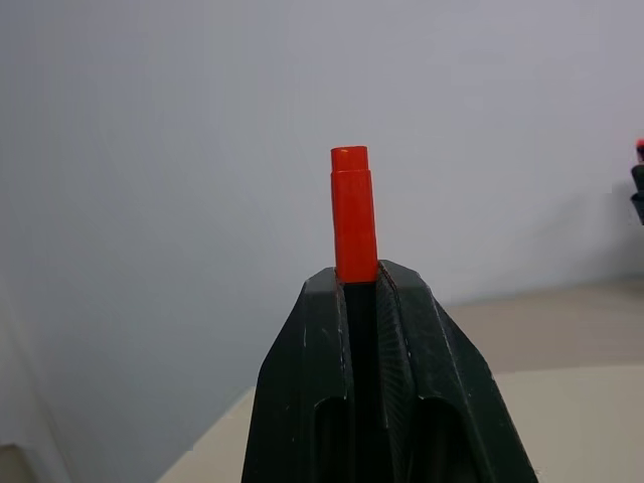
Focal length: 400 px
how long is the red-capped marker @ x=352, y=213 The physical length of the red-capped marker @ x=352, y=213 comes to roughly 3.4 cm.
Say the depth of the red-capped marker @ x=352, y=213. The red-capped marker @ x=352, y=213 appears at a camera distance of 9.6 cm.
